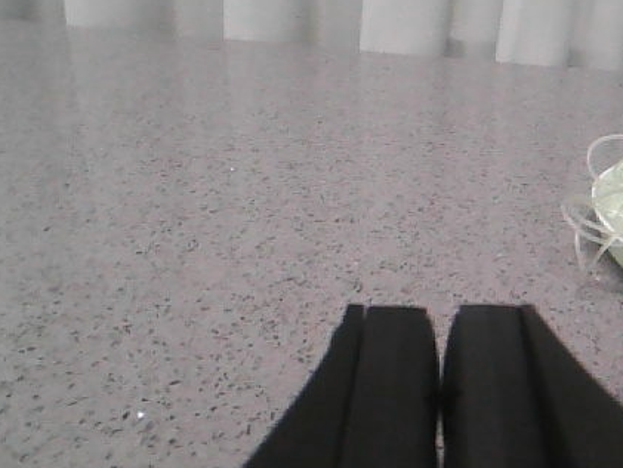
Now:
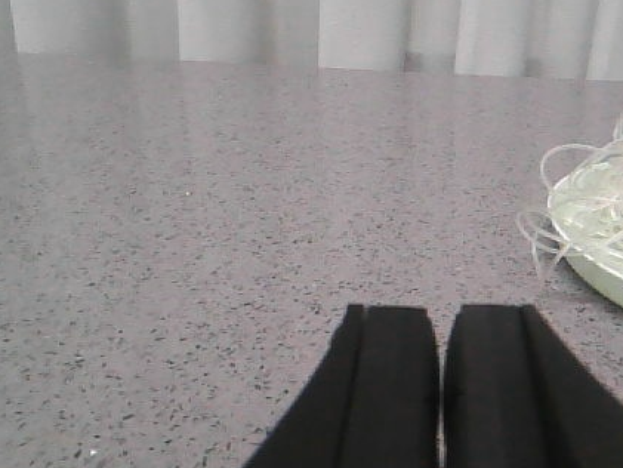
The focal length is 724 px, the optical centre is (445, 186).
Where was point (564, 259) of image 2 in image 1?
[608, 251]
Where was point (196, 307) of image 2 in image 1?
[240, 279]
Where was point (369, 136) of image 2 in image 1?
[410, 121]
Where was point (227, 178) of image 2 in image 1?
[270, 155]
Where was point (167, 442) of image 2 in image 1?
[213, 408]
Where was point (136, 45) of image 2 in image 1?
[182, 22]
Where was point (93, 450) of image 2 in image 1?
[141, 413]
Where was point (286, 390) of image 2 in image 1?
hidden
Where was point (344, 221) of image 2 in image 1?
[385, 203]
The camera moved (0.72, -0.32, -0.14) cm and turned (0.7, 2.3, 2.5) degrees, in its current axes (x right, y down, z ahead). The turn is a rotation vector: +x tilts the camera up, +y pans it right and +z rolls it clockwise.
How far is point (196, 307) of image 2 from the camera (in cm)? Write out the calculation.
In image 1: (240, 279)
Lens distortion: small
With the camera's turn undone = (240, 279) rotated by (-0.7, -2.3, -2.5) degrees = (212, 299)
Parallax in x = 212 - 196 = 16 px
Pixels from centre = 212 - 445 = -233 px
Depth = (focal length · move right - pixels from centre · move ahead) / parallax = (724 · 0.72 - (-233) · (-0.14)) / 16 = (521.28 - 32.62) / 16 = 488.66 / 16 = 30.5 cm
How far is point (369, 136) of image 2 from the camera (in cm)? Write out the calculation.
In image 1: (410, 121)
Lens distortion: small
With the camera's turn undone = (410, 121) rotated by (-0.7, -2.3, -2.5) degrees = (378, 132)
Parallax in x = 378 - 369 = 9 px, too small to triangulate
Depth ≈ 51.0 cm
